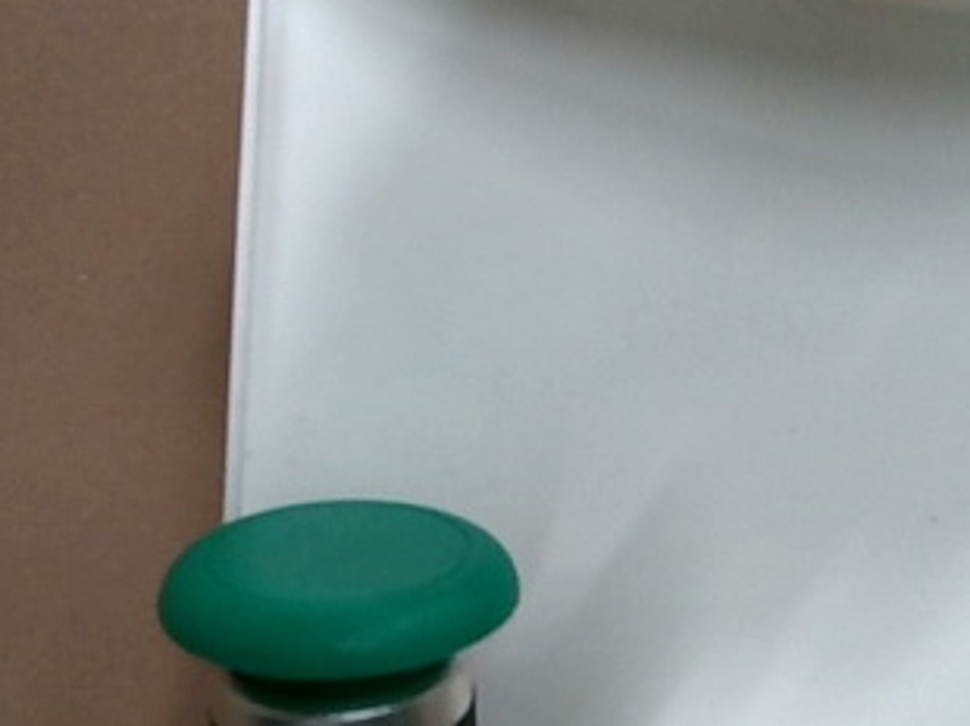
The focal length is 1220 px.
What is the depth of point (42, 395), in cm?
22.8
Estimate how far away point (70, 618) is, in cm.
23.4
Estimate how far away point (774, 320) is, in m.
0.186
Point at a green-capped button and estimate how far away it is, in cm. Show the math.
Location: (330, 589)
Edges: (161, 591), (517, 591)
Apparent size = 517 - 161 = 356 px
Actual size ≈ 4.3 cm
Distance = focal length × actual size / apparent size = 1220 × 4.3 / 356 = 14.7 cm
